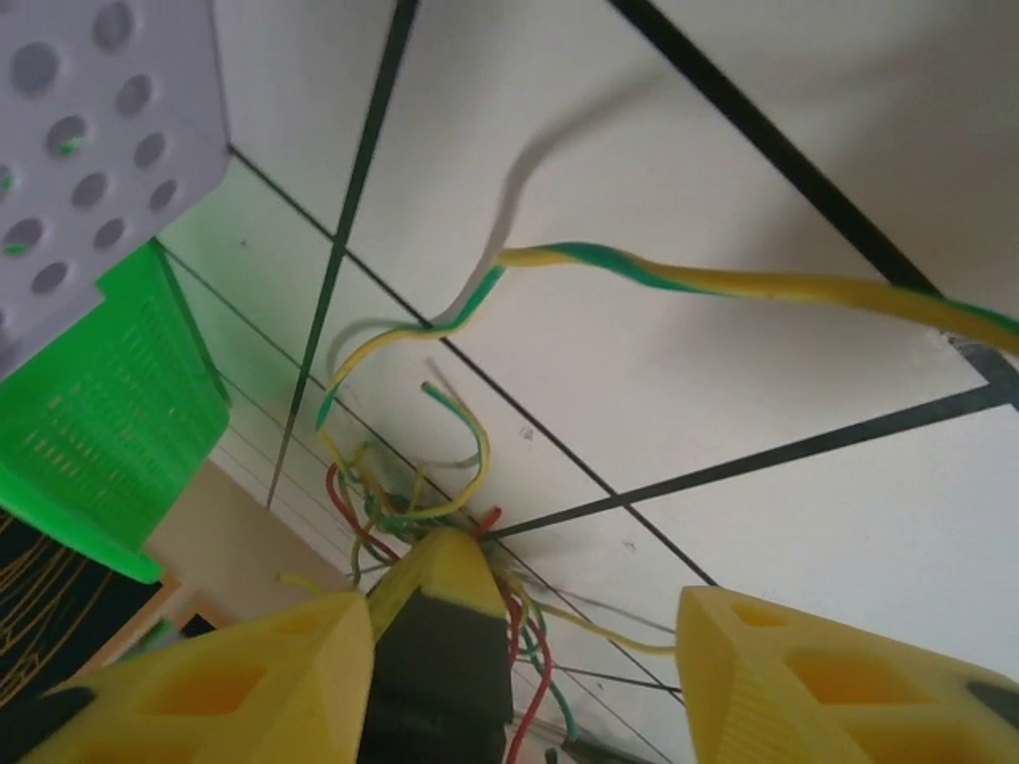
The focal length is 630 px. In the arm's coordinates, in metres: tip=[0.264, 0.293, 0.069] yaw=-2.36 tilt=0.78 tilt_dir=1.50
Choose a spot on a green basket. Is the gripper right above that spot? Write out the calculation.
Green basket: at (115, 414)
Where the gripper would land: (693, 378)
Error right in the picture ≈ -0.198 m
Error up in the picture ≈ -0.110 m
Picture right, in the arm's axes = (cos(yaw), sin(yaw)) = (cos(-2.36), sin(-2.36)) = (-0.710, -0.704)
Picture up, in the arm's axes = (-sin(yaw), cos(yaw)) = (0.704, -0.710)
Move = error right × picture right + error up × picture up = -0.198 × (-0.710, -0.704) + (-0.110) × (0.704, -0.710) = (0.063, 0.217) m
Target = tip + move = (0.264, 0.293) + (0.063, 0.217) = (0.327, 0.510) m
Distance to move = √(0.063² + 0.217²) = 0.226 m
Lined up (within 0.02 m)? 0.226 ≥ 0.02, so no
